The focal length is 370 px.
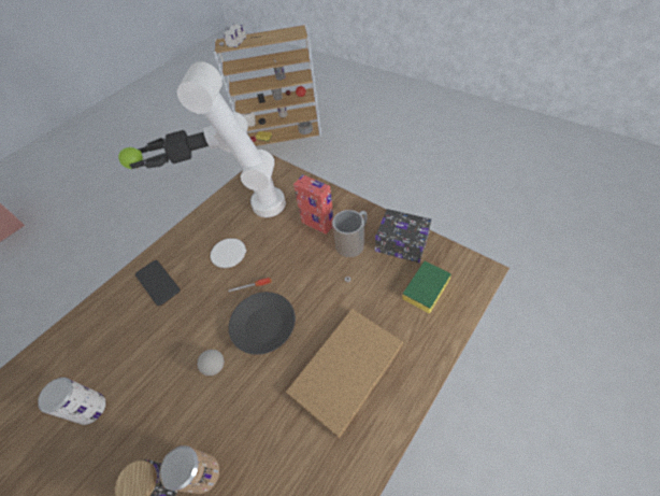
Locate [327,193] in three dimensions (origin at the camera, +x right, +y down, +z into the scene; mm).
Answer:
(-6, -143, 949)

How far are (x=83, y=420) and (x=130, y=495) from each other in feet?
0.810

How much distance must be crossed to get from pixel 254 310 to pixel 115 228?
1.883 metres

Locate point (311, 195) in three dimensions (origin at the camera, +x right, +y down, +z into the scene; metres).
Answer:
(-0.048, -0.137, 0.948)

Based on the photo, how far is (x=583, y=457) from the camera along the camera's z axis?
1.418m

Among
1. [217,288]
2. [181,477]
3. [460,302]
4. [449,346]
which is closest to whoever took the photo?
[181,477]

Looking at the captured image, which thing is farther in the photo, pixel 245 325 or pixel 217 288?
pixel 217 288

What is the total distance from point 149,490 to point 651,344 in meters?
2.032

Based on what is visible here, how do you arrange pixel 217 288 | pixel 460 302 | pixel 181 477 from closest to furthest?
pixel 181 477
pixel 460 302
pixel 217 288

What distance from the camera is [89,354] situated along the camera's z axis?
2.935ft

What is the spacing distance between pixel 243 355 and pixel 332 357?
8.43 inches

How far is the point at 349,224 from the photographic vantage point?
1.003 meters

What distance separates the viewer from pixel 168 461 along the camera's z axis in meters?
0.632

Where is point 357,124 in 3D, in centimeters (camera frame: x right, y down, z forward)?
(21.1, -94.3, 278.3)

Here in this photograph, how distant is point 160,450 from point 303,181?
2.254 ft

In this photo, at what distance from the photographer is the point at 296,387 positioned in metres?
0.783

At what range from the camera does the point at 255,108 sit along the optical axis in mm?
2518

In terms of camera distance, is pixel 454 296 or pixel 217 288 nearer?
pixel 454 296

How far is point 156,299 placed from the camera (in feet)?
3.155

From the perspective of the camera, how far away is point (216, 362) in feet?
2.648

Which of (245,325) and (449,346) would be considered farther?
(245,325)

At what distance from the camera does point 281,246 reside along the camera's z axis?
104.0 centimetres

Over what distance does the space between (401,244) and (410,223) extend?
0.069 meters
